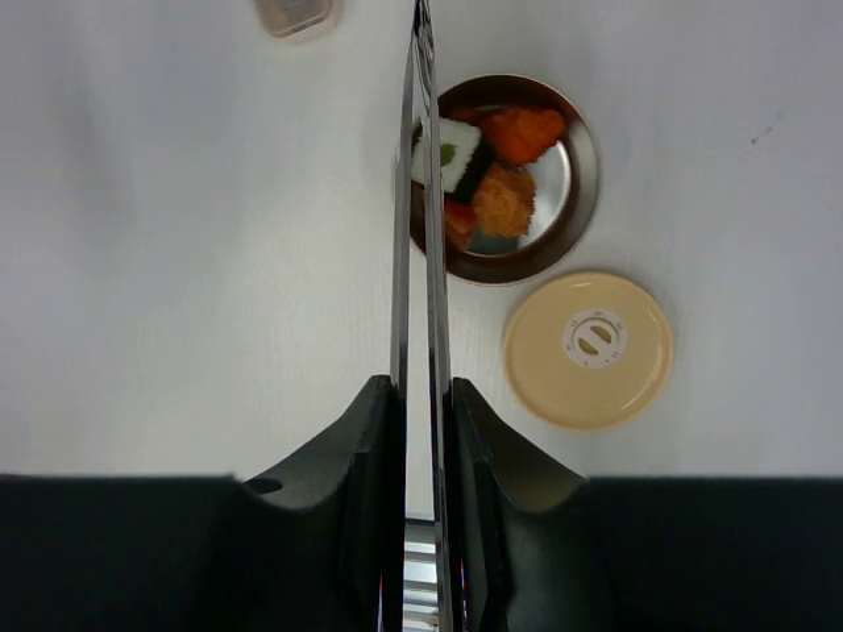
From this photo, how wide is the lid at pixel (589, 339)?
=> 4.4 inches.
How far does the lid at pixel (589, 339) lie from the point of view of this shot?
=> 13.9 inches.
